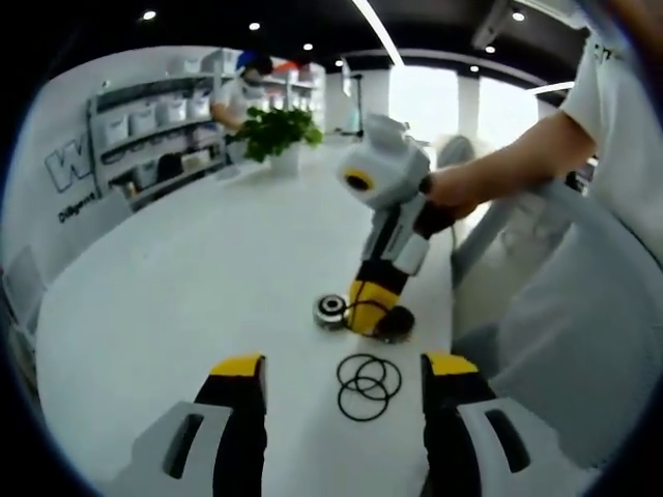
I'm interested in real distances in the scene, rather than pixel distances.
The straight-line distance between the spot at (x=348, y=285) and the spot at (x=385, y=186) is 14.5cm.
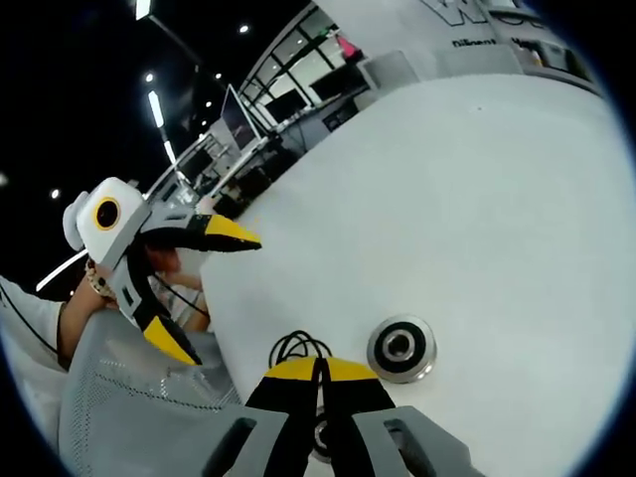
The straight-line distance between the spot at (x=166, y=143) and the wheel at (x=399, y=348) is 480.9cm.
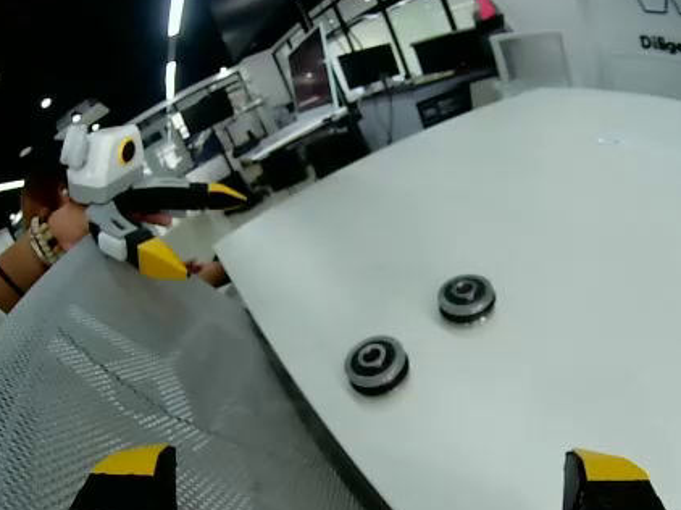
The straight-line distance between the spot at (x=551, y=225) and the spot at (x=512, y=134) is 38.5cm.
